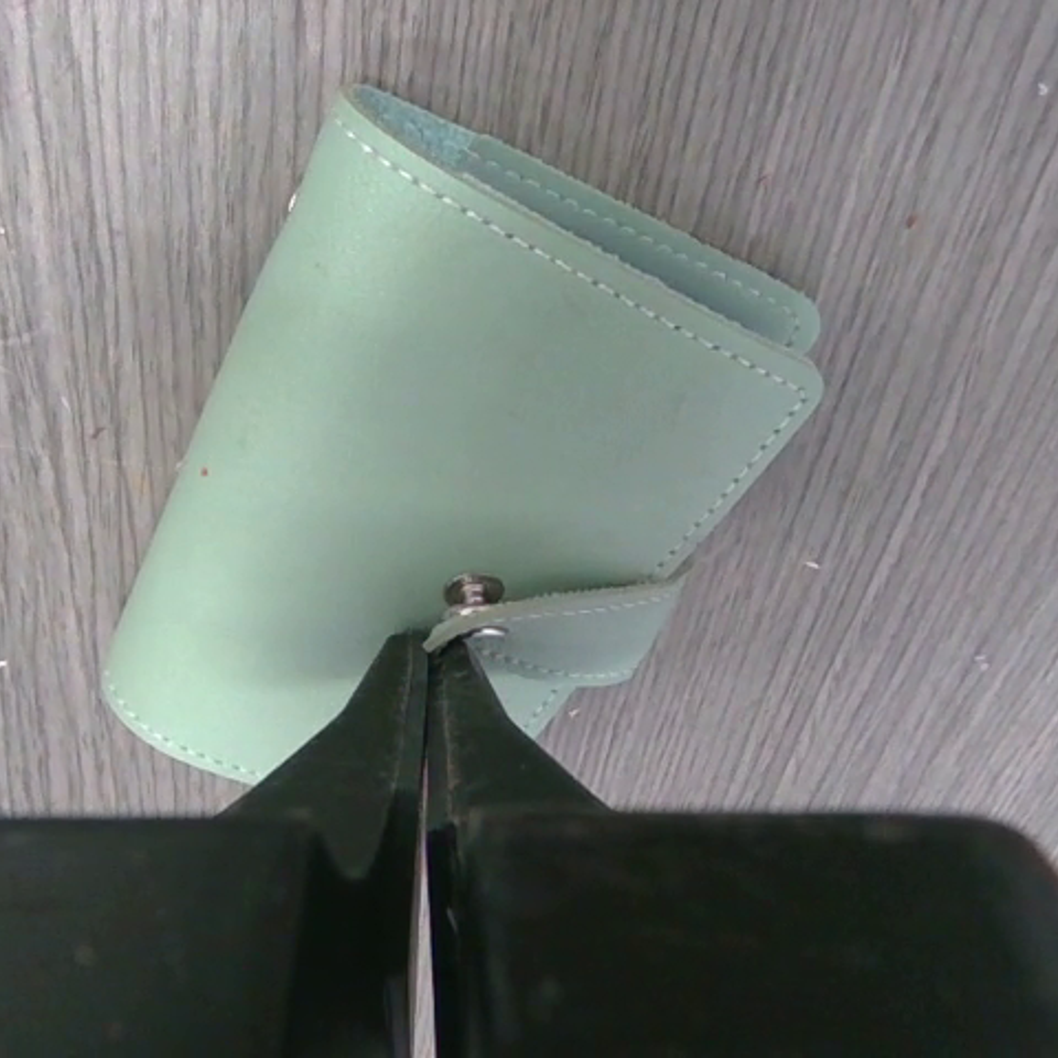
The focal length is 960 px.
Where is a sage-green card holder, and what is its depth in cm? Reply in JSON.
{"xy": [514, 386], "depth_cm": 12.0}
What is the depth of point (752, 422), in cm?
12.4
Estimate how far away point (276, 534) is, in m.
0.14
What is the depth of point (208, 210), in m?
0.13
